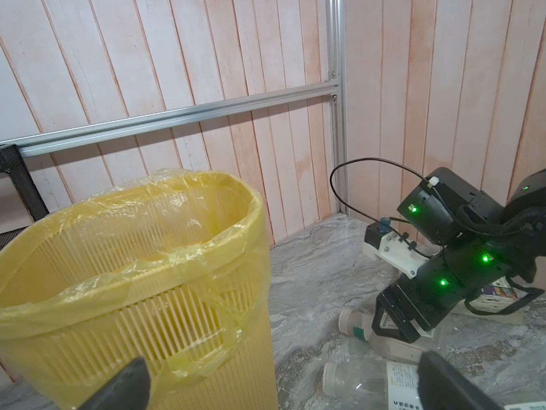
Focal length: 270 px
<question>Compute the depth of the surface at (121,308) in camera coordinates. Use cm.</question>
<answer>Roughly 20.3 cm</answer>
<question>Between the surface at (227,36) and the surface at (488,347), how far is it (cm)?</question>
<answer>Roughly 76.1 cm</answer>
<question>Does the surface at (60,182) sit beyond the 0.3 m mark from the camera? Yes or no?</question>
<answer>Yes</answer>
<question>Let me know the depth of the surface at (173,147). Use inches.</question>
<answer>Roughly 24.8 in</answer>
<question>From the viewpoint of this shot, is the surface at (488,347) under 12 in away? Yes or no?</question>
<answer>No</answer>
